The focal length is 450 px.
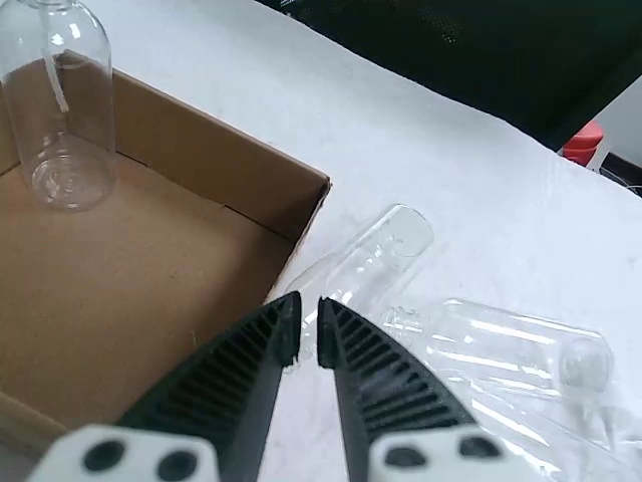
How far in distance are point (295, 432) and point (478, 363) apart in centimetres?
10.9

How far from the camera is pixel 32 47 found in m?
0.171

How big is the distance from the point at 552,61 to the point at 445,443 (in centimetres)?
46.4

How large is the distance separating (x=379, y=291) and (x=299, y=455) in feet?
0.323

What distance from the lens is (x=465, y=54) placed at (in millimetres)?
475

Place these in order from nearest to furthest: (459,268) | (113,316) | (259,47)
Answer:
(113,316), (459,268), (259,47)

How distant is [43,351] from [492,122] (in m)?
0.389

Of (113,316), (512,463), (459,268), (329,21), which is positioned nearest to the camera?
(512,463)

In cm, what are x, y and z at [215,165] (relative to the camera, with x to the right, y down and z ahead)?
(-6.0, -4.0, 23.6)

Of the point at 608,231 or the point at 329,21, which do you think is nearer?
the point at 608,231

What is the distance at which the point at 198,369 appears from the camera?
0.332ft

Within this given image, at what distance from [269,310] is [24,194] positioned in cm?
16.5

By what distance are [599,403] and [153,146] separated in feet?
0.923

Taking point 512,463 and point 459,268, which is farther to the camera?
point 459,268

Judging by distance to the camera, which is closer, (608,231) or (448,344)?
(448,344)

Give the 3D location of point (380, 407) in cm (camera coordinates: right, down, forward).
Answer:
(1.0, 3.3, 8.9)

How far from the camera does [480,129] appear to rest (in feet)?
1.333

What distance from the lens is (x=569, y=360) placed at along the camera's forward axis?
0.265 meters

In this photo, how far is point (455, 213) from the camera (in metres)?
0.320

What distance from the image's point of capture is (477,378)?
0.780ft

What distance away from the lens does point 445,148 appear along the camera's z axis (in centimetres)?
37.0

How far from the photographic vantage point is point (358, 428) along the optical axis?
8.6cm

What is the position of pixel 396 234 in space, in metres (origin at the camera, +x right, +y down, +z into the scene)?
(0.043, -0.004, 0.288)
